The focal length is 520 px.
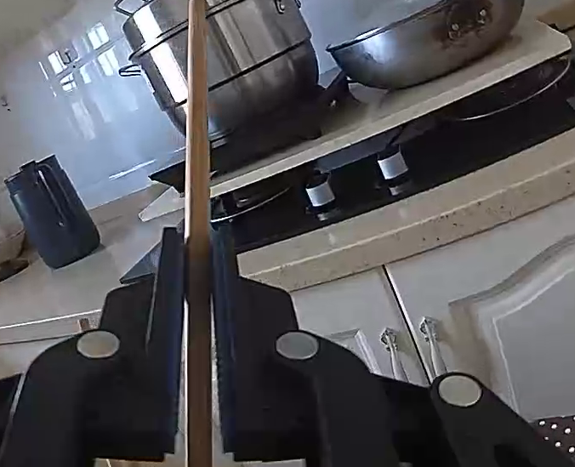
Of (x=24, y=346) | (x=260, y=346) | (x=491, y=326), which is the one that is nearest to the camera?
(x=260, y=346)

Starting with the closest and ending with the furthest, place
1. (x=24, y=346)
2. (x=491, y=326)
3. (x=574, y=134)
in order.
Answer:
(x=574, y=134) < (x=491, y=326) < (x=24, y=346)

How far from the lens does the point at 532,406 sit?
2.026 ft

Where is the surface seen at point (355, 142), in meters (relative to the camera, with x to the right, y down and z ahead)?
(0.087, -0.111, 0.649)

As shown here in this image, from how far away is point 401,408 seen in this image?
82mm

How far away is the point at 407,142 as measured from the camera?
2.516ft

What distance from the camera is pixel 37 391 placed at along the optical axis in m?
0.070

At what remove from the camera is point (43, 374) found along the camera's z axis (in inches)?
2.89

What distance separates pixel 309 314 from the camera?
629 millimetres

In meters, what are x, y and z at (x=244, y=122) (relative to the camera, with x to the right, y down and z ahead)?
(-0.064, -0.167, 0.775)

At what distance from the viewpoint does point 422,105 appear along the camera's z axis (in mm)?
612

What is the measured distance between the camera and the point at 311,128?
2.365 ft

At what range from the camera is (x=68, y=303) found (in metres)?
0.813

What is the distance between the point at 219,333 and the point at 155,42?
28.75 inches

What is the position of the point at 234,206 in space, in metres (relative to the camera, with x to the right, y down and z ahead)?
(-0.085, -0.044, 0.845)

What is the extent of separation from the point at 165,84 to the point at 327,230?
0.352 metres

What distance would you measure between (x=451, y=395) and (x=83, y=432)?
2.13 inches

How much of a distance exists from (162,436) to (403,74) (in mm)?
654

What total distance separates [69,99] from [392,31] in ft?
3.211

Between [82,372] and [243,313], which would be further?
[243,313]

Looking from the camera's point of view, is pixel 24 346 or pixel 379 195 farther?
pixel 24 346

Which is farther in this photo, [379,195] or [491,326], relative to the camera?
[379,195]

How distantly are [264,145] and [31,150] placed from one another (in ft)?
3.199
